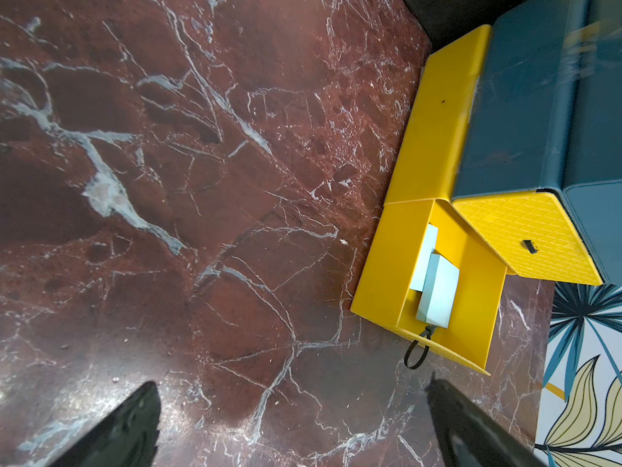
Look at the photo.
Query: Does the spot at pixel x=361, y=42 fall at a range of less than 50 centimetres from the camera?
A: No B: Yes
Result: B
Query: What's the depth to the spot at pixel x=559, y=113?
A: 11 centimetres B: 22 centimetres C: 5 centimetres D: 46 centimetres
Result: B
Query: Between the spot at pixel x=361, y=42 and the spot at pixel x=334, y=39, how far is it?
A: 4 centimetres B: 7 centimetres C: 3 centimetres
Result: A
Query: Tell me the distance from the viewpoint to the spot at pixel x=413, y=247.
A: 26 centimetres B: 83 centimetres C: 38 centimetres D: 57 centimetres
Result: A
